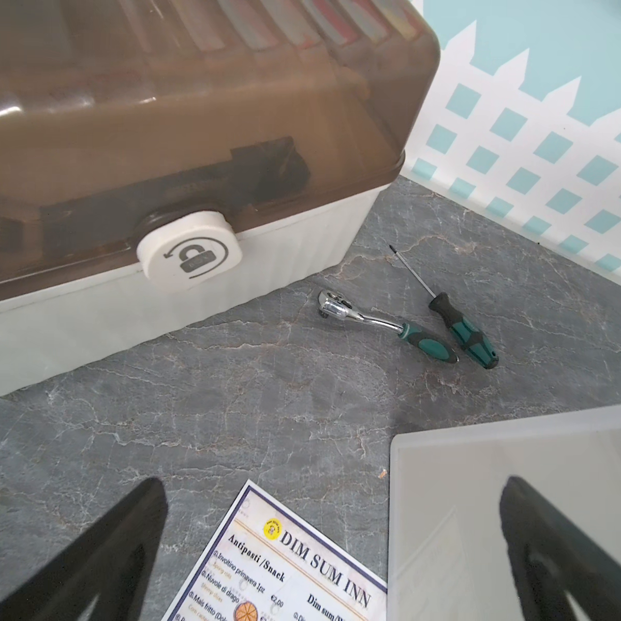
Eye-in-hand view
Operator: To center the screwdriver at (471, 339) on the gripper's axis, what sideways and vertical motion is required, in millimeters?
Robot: 144 mm to the right, 103 mm down
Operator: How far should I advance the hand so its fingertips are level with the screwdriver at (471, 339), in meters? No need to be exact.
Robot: roughly 0.24 m
